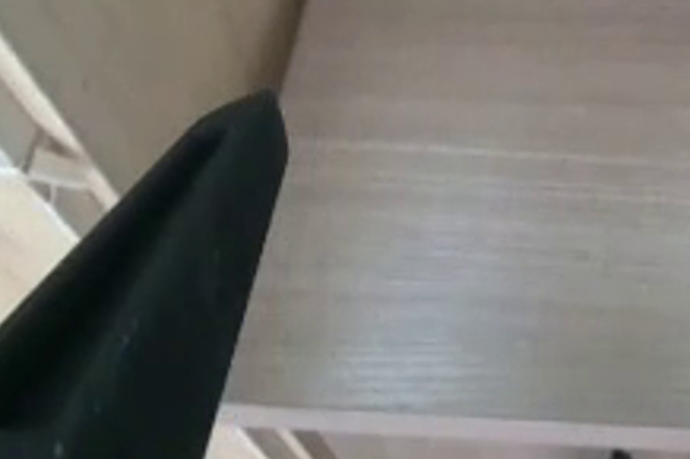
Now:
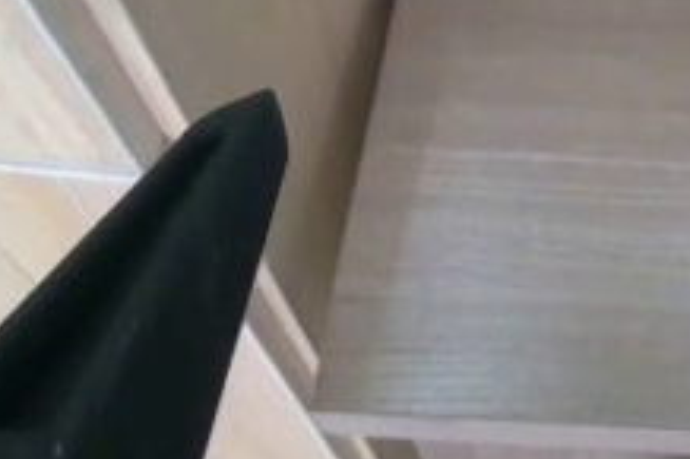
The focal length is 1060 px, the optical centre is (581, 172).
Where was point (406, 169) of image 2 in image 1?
[309, 161]
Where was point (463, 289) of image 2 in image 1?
[359, 281]
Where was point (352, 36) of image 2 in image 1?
[263, 29]
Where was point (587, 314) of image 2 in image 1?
[480, 306]
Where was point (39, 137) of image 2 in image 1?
out of view
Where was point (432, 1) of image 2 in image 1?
out of view
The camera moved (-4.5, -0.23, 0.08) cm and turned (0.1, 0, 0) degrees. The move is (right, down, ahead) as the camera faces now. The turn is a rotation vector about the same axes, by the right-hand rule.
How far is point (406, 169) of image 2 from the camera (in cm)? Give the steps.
In image 1: (309, 161)
Lens distortion: small
Corrected for the turn = (309, 161) rotated by (-0.1, 0, 0) degrees = (309, 163)
Disparity in x = 309 − 406 = -97 px
Pixels from centre = 309 − 581 = -272 px
Depth = (focal length × move right − pixels from centre × move ahead) ÷ disparity = (1060 × (-4.5) − (-272) × 0.08) ÷ (-97) = (-4770 − (-21.76)) ÷ (-97) = -4748.24 ÷ (-97) = 49.0 cm
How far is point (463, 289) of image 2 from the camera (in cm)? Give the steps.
In image 1: (359, 281)
Lens distortion: small
Corrected for the turn = (359, 281) rotated by (-0.1, 0, 0) degrees = (359, 283)
Disparity in x = 359 − 463 = -104 px
Pixels from centre = 359 − 581 = -222 px
Depth = (focal length × move right − pixels from centre × move ahead) ÷ disparity = (1060 × (-4.5) − (-222) × 0.08) ÷ (-104) = (-4770 − (-17.76)) ÷ (-104) = -4752.24 ÷ (-104) = 45.7 cm
